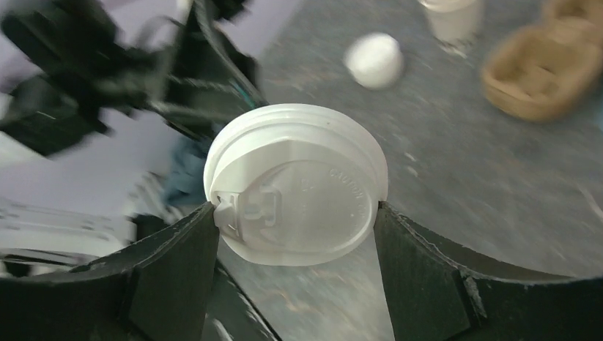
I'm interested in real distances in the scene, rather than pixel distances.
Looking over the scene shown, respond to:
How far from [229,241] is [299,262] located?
0.126 feet

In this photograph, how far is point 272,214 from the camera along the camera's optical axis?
142 millimetres

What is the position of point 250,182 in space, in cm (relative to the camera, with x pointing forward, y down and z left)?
(13.2, 0.5, 2.1)

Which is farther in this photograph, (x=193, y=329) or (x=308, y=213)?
(x=308, y=213)

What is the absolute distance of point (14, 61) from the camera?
576mm

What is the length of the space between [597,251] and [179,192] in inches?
25.43

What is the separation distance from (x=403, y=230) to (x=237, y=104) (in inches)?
6.27

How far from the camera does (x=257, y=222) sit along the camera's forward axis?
0.143m

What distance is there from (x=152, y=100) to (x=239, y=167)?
130mm

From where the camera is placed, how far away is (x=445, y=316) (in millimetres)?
76

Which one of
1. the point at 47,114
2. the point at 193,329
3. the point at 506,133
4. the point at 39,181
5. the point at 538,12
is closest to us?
the point at 193,329

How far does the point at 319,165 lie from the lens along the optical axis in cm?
12.9

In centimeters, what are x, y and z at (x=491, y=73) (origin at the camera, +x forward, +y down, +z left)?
(41.6, -12.8, -25.1)

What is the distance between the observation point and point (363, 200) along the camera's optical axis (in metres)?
0.139

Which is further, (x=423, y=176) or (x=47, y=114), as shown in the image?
(x=423, y=176)

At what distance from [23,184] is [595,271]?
982 mm

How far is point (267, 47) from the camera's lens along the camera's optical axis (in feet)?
2.703

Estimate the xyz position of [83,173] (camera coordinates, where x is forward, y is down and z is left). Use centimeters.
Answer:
(74.7, 0.8, 51.8)

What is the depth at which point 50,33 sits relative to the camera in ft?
0.770

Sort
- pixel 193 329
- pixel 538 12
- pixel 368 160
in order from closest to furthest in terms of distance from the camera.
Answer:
pixel 193 329 < pixel 368 160 < pixel 538 12

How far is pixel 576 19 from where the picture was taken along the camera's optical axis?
0.391m

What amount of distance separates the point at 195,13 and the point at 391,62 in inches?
15.62

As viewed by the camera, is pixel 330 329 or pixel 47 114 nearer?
pixel 47 114
